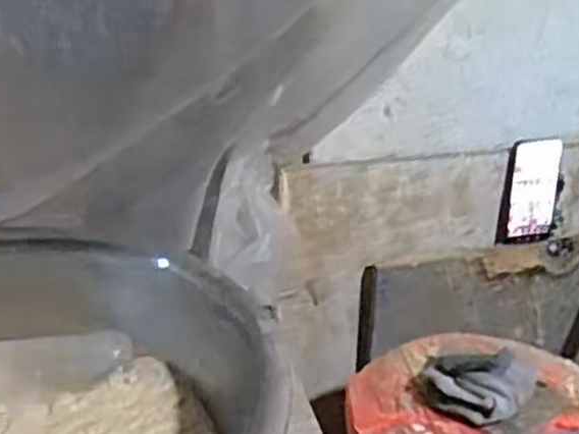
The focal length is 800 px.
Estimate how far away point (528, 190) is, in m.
1.18
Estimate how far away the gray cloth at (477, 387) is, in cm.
94.0
